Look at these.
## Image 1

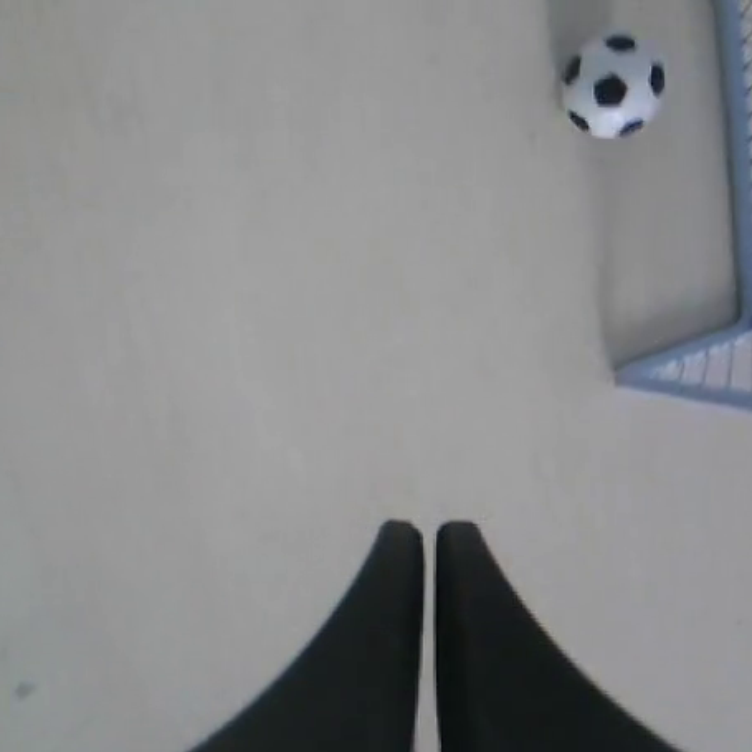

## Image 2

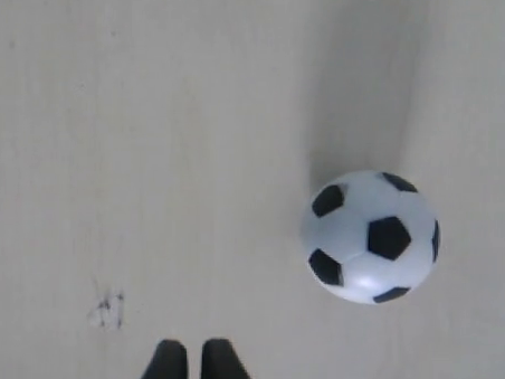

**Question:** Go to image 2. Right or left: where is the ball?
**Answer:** right

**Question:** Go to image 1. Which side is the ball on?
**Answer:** right

